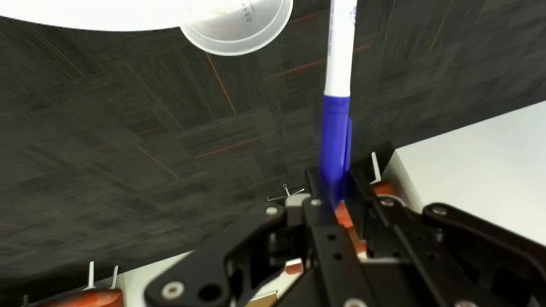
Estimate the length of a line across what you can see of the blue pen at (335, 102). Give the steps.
True span ≈ 1.2 cm
Endpoints: (323, 102), (349, 103)
Apparent span = sqrt((349 - 323)^2 + (103 - 102)^2) = 26 px
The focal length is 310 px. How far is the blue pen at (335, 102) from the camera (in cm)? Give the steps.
Distance = focal length * true span / apparent span = 310 * 1.2 / 26 = 14.3 cm
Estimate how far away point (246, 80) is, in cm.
168.3
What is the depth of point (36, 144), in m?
1.656
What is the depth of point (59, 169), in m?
1.943
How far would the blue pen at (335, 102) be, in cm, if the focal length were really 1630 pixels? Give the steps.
Distance = focal length * true span / apparent span = 1630 * 1.2 / 26 = 75.2 cm
